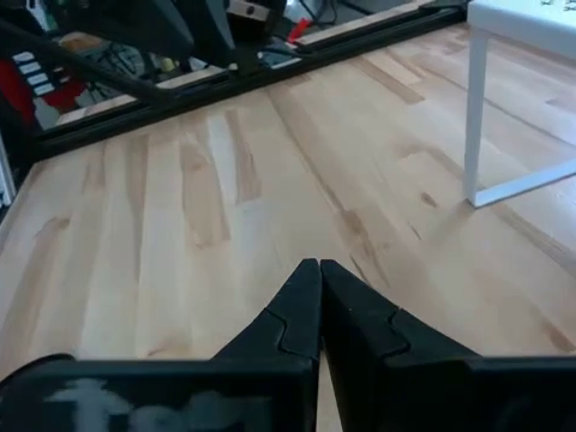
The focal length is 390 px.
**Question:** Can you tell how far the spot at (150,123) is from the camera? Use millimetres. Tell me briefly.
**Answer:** 604 millimeters.

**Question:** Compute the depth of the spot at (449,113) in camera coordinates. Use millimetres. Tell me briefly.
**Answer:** The depth is 430 millimeters.

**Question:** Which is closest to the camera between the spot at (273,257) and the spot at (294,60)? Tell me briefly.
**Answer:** The closer one is the spot at (273,257).

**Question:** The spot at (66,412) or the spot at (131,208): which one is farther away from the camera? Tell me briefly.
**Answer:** It's the spot at (131,208).

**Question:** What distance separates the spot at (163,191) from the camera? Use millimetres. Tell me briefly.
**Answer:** That's 445 millimeters.

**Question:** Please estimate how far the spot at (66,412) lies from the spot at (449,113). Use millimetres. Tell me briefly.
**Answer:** Somewhere around 461 millimeters.

